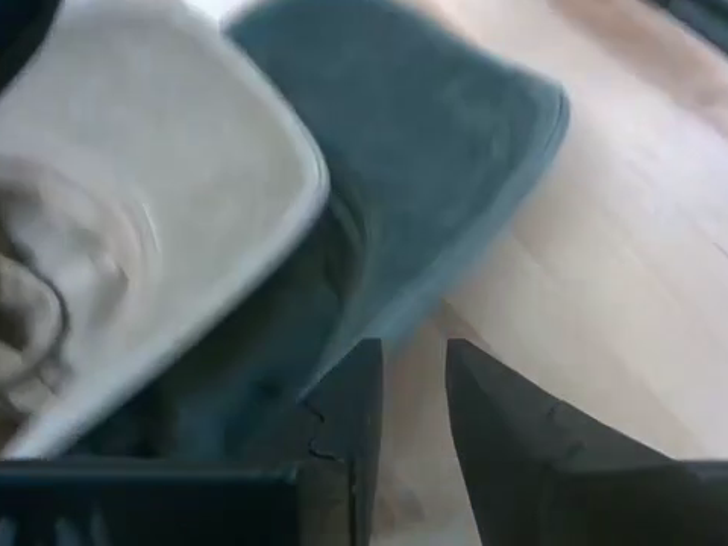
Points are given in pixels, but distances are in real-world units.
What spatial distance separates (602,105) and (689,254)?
0.064m

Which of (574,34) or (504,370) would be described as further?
(574,34)

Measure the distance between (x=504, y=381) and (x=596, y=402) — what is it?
0.329ft

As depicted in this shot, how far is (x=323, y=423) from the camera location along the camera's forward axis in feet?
0.219

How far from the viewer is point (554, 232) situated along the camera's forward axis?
0.591 feet

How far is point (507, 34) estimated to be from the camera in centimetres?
20.5

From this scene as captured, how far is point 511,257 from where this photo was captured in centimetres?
18.3

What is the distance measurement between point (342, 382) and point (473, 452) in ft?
0.086

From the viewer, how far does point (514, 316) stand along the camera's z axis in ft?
0.583

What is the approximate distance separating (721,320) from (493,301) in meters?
0.073

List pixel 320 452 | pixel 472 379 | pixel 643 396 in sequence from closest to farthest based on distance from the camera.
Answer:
1. pixel 320 452
2. pixel 472 379
3. pixel 643 396

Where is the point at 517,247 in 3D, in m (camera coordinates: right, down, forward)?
(0.058, -0.009, 0.183)

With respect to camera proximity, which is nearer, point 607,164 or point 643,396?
point 643,396

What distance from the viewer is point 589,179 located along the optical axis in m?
0.180

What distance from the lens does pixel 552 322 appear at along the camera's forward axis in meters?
0.173

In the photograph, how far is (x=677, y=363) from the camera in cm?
15.8

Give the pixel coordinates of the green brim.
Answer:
[413,181]

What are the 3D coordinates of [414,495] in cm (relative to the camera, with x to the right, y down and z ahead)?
(1.8, 8.0, 17.5)
